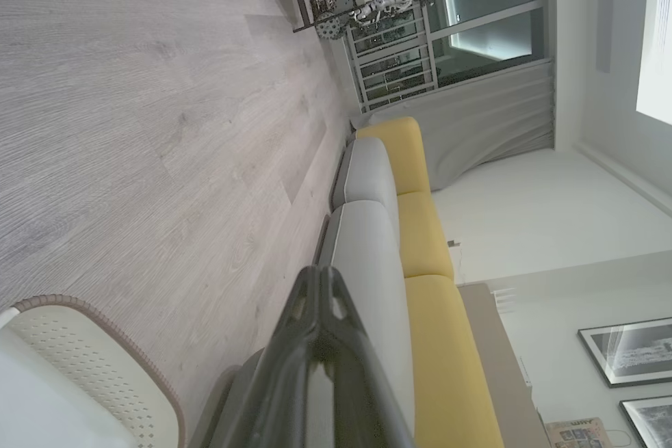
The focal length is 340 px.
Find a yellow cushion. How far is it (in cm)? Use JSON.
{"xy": [399, 132], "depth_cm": 283.3}
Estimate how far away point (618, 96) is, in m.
2.968
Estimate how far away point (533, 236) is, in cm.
257.6
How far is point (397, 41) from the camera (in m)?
3.374
